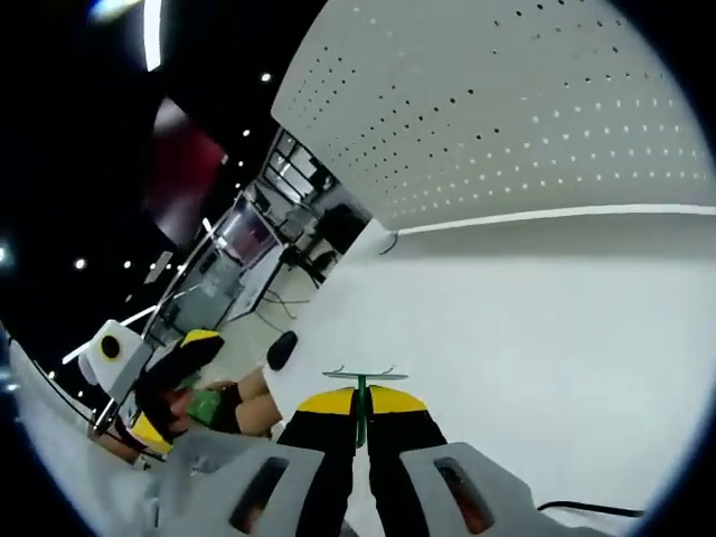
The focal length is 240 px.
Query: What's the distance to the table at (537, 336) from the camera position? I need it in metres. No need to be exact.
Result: 0.16
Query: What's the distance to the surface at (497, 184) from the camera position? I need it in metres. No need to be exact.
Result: 0.25
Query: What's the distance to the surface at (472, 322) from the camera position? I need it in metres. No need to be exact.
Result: 0.23
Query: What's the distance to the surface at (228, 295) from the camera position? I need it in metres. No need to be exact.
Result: 5.14
